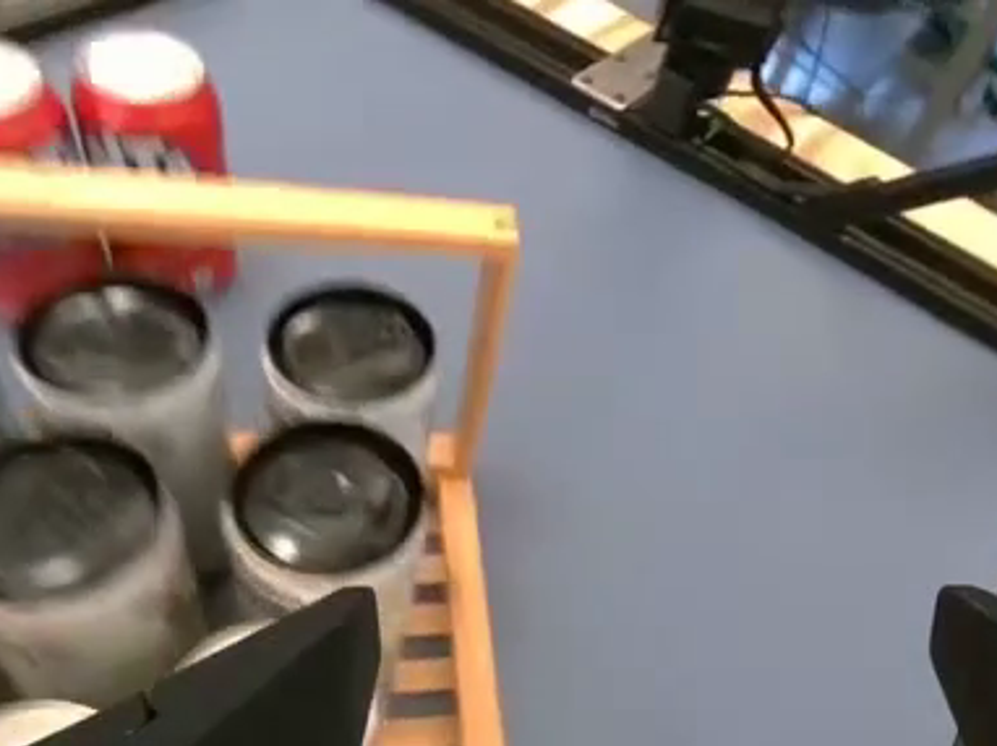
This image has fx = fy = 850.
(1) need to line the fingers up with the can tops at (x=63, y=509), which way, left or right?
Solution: left
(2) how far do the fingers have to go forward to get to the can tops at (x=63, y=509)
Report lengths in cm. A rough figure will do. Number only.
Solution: 10
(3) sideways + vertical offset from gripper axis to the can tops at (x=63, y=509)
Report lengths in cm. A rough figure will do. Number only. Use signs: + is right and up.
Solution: (-14, -3)
